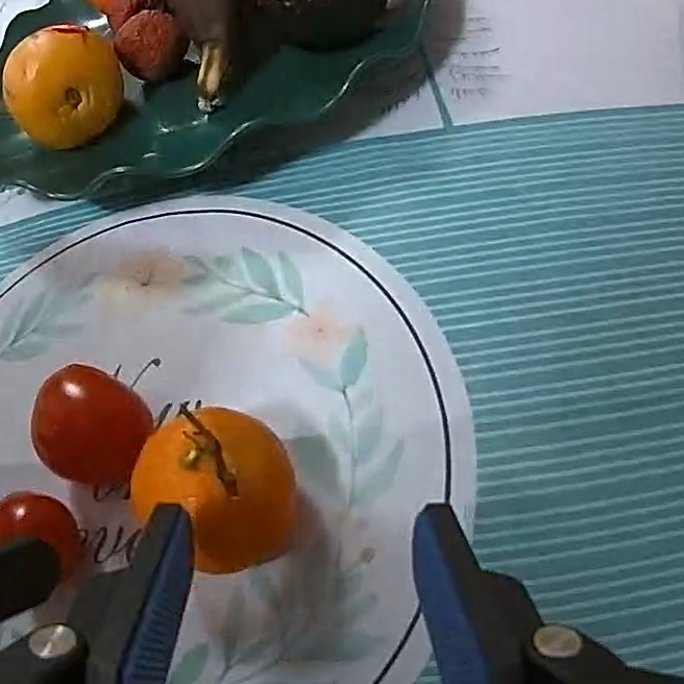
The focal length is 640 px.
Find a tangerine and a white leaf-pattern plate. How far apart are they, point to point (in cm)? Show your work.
Tangerine: pixel (215, 462), depth: about 13.5 cm
White leaf-pattern plate: pixel (249, 307), depth: about 19.6 cm
Difference in the image plane: about 3.8 cm
Depth difference = 19.6 - 13.5 = 6.1 cm
Straight-line distance = sqrt(difference in the image plane^2 + depth difference^2) = sqrt(3.8^2 + 6.1^2) = 7.2 cm
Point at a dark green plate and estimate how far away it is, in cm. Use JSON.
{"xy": [163, 137], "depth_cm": 24.3}
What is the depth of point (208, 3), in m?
0.220
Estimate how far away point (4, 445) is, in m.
0.194
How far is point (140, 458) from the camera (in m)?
0.149
